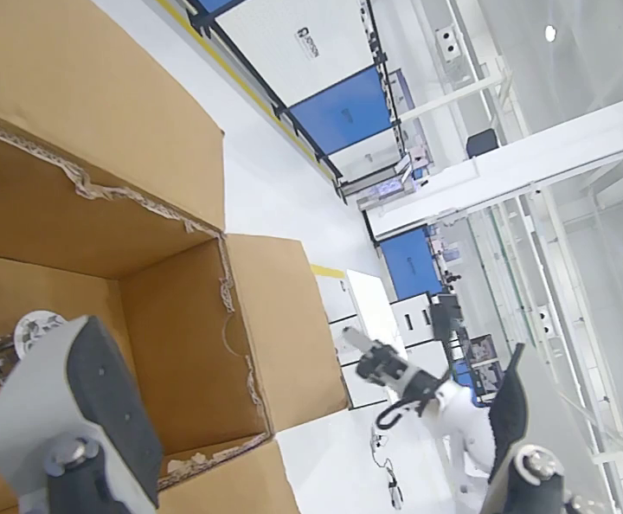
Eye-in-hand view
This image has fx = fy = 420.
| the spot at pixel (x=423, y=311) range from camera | 3.08 m |
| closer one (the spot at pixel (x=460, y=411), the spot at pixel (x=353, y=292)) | the spot at pixel (x=460, y=411) |
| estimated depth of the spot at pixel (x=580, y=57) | 6.03 m |
